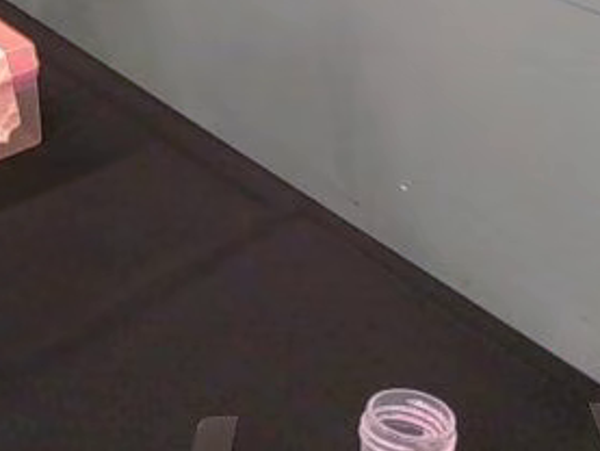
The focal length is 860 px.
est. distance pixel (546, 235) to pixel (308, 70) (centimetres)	30
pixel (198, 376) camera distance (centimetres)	33
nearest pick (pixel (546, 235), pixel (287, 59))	pixel (546, 235)
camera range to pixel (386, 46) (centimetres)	80
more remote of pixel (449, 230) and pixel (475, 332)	pixel (449, 230)
